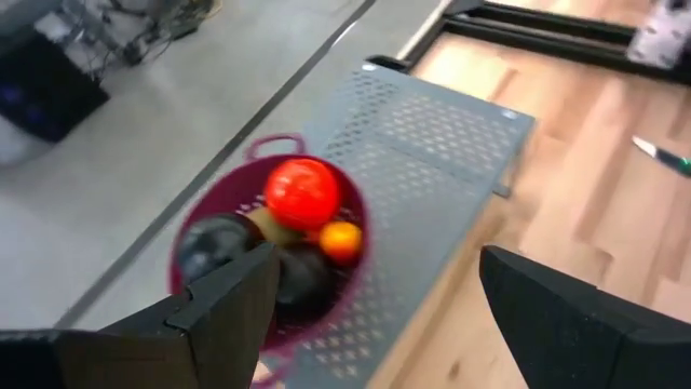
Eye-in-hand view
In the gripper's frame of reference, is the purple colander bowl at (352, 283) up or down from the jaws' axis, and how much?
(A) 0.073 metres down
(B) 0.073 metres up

(A) 0.073 metres down

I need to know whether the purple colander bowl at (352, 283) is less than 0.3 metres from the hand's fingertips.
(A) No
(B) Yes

(B) Yes

